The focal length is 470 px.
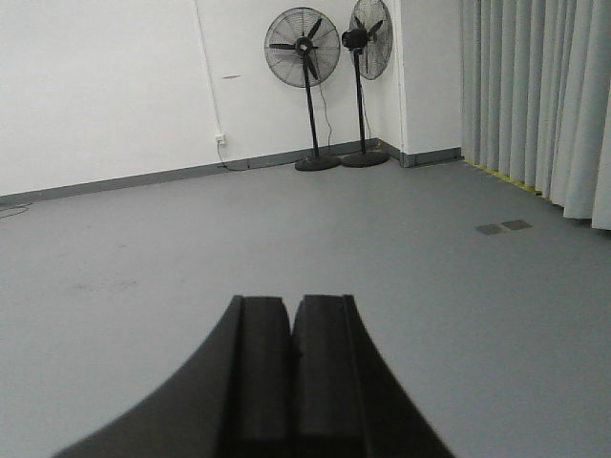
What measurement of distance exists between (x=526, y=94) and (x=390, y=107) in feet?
4.01

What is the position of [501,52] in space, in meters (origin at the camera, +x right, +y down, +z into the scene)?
(1.190, -0.915, 2.751)

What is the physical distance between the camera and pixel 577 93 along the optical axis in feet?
6.99

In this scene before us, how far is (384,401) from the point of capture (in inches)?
3.46

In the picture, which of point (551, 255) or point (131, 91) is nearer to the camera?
point (551, 255)

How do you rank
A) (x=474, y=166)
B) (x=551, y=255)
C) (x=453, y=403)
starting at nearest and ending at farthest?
(x=453, y=403) → (x=551, y=255) → (x=474, y=166)

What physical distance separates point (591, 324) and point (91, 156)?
3751 mm

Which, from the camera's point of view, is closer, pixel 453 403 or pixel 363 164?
pixel 453 403

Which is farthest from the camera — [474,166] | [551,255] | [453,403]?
[474,166]

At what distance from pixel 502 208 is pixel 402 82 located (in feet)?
4.14

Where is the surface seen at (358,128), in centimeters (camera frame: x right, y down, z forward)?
(54.7, -71.9, 411.8)

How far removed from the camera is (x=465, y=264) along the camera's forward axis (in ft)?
6.65

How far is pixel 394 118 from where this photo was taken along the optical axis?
364.6 cm

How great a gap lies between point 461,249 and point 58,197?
3.42 meters

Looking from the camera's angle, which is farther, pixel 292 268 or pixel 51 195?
pixel 51 195

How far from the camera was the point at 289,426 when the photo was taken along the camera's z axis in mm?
82

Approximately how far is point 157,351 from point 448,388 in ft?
3.29

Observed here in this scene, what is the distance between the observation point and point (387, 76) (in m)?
3.64

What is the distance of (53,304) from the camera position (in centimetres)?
219.1

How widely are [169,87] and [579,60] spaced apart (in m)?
2.94

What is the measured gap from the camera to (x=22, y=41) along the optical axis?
3.67m

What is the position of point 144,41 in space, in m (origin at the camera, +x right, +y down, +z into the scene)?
(-1.202, -1.347, 3.768)

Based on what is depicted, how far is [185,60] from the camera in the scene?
3.85 meters
